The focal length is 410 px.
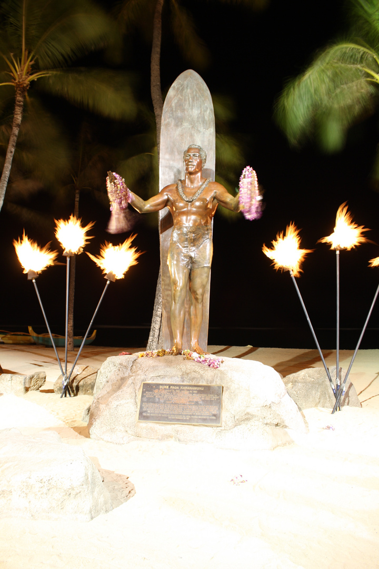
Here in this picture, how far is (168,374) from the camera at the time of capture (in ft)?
16.0

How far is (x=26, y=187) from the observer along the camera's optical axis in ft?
59.7

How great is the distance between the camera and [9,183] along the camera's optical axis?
18.3 meters

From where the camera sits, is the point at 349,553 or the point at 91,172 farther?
the point at 91,172

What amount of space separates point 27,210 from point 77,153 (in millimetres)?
4507

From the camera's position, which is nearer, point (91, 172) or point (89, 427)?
point (89, 427)

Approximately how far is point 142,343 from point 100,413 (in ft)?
61.9

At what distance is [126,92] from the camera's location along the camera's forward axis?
40.1 ft

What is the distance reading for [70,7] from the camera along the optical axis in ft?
37.0

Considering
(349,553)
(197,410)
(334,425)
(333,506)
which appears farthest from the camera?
(334,425)

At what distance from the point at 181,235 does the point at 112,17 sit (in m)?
9.76

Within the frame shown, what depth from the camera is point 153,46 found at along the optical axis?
11.7 metres

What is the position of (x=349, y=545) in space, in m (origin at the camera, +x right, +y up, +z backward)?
(1.02, -1.66, -2.60)

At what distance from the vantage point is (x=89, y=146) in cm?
1681

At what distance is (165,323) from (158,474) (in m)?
2.69

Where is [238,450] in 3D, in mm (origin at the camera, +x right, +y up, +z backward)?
(522, -1762, -4324)

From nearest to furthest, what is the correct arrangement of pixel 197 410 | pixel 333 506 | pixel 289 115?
pixel 333 506, pixel 197 410, pixel 289 115

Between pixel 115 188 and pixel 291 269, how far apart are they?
3065 mm

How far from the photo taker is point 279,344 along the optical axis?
2498 cm

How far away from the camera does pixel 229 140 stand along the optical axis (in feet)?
43.9

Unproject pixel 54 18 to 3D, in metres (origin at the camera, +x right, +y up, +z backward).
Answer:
(-3.78, 7.45, -11.41)

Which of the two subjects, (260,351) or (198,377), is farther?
(260,351)

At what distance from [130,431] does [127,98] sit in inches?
418
